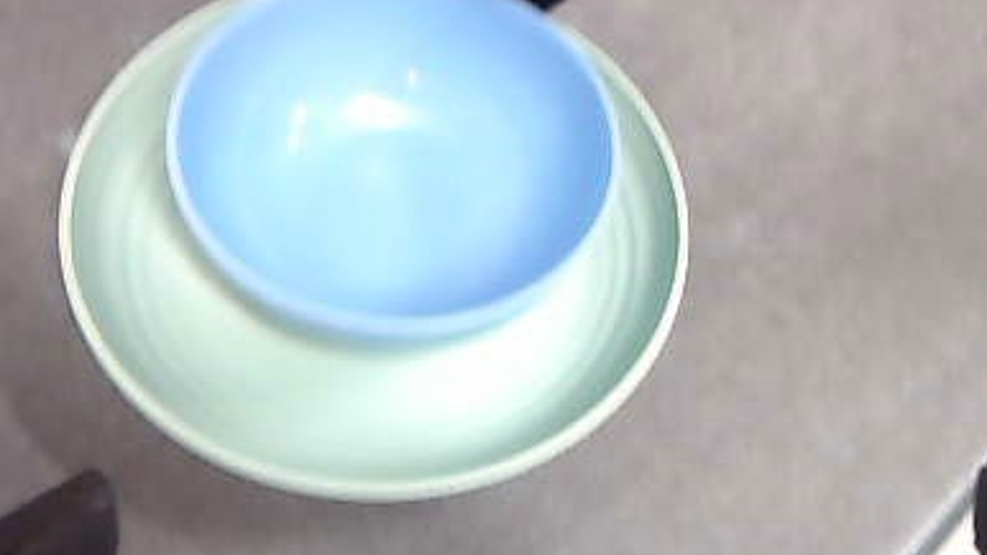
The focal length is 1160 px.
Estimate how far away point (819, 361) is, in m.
0.40
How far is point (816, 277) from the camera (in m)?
0.42
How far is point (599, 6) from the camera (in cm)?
47.0
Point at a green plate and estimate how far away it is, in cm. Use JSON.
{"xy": [308, 415], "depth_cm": 32.8}
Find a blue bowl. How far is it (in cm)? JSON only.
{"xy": [392, 139], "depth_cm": 40.6}
